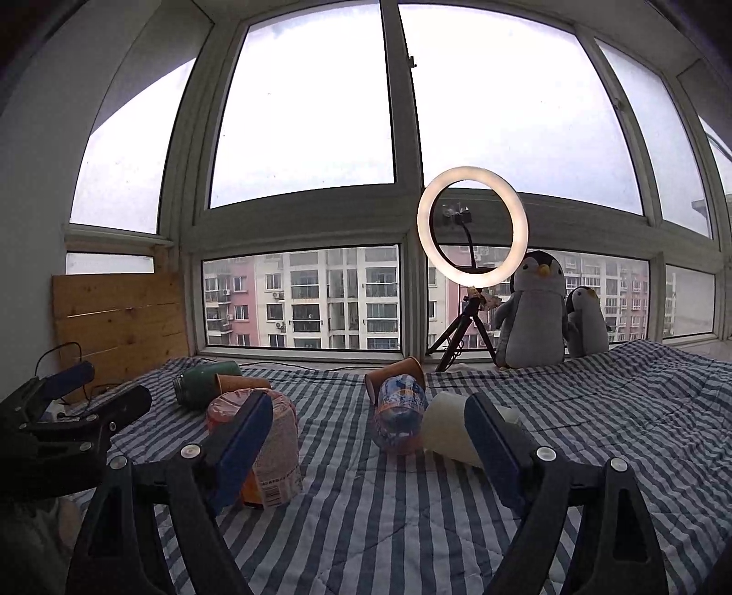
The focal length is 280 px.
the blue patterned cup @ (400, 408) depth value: 29.6 cm
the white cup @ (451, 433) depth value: 26.7 cm
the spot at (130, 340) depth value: 52.6 cm
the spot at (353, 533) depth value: 17.8 cm
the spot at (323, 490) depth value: 23.5 cm
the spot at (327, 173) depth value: 68.8 cm
